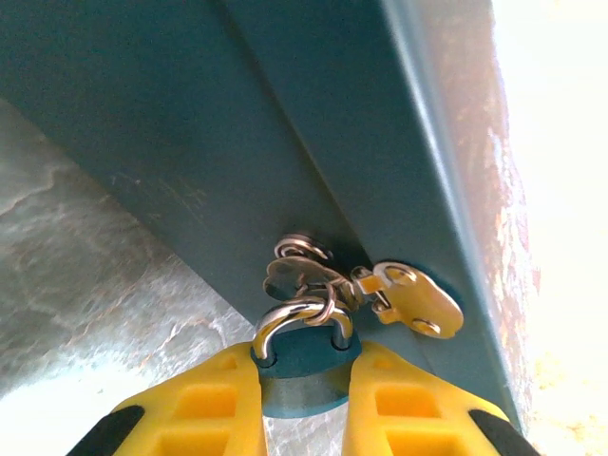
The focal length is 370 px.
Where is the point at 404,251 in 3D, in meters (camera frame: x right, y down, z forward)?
(0.016, 0.003, 0.057)

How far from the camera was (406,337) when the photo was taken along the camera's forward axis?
0.083 m

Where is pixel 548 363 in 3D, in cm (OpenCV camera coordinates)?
(37.3, 20.1, 55.3)

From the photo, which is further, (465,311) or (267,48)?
(465,311)

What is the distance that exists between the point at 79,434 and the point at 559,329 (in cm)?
63.8

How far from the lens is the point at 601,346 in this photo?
51.5 centimetres

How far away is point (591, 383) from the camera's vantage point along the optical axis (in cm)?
52.0

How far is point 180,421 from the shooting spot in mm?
60

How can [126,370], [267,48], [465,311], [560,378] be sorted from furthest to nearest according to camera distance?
[560,378], [126,370], [465,311], [267,48]

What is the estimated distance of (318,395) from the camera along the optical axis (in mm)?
77

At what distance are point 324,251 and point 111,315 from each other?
71 mm

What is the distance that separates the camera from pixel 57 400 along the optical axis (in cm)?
9.7

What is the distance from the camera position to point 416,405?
68 mm

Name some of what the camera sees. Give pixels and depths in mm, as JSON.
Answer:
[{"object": "small teal padlock", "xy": [302, 381], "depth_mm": 75}]

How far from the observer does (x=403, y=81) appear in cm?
3.9

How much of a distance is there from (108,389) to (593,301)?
63.2 centimetres

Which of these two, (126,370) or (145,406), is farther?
(126,370)
